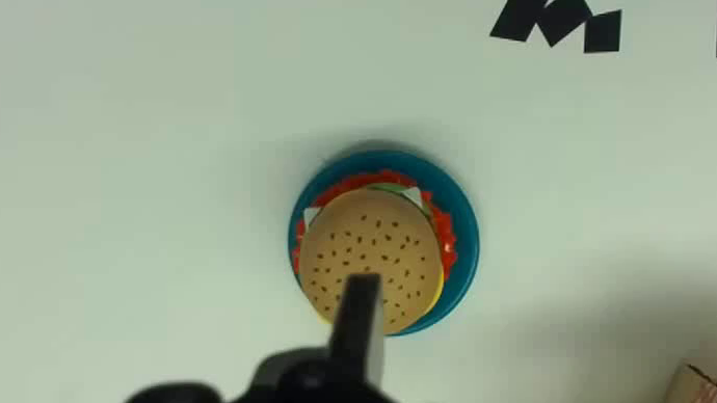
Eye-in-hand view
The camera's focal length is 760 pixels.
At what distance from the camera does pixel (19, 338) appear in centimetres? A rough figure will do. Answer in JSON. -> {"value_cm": 45}
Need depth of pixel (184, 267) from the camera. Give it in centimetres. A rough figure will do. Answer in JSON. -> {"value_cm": 43}
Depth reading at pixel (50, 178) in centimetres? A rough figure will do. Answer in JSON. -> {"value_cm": 43}
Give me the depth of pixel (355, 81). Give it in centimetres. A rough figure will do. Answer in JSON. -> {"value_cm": 40}
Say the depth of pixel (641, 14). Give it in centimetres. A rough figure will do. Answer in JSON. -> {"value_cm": 38}
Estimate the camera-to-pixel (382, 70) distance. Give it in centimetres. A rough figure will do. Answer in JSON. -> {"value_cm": 40}
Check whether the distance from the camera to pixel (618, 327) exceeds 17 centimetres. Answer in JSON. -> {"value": true}
